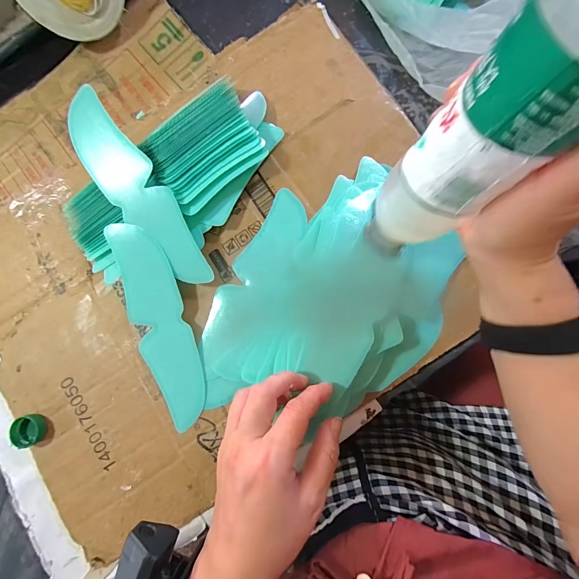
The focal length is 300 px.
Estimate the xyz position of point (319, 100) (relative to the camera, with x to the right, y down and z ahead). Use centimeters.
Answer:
(3.4, -21.3, 34.1)

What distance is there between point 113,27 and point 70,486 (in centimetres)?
53.3

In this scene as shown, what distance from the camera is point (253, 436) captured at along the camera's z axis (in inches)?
8.59

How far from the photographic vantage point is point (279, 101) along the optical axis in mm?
345

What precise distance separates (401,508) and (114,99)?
0.554 meters

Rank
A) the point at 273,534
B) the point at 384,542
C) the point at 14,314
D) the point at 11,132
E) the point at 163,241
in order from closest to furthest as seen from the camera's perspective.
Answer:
the point at 273,534 → the point at 384,542 → the point at 163,241 → the point at 14,314 → the point at 11,132

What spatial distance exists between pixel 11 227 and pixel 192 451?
1.120 ft

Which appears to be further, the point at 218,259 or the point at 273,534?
the point at 218,259

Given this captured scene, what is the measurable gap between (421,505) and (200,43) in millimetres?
558

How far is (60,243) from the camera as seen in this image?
351mm

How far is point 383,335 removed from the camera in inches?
11.05

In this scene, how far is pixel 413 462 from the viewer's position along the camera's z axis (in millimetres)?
324

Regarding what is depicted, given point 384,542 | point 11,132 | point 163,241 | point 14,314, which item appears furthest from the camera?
point 11,132

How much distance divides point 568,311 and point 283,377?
198 mm

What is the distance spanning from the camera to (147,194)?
0.989 feet

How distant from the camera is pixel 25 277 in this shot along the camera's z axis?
350 mm

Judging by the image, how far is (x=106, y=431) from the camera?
1.045ft

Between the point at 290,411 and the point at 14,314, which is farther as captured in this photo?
the point at 14,314

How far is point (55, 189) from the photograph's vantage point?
1.190 ft

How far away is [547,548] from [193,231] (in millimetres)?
431

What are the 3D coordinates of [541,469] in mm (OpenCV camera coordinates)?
(191, 136, 231)

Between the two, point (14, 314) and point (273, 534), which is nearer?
point (273, 534)

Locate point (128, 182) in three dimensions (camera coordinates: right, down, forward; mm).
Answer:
(-163, -108, 302)
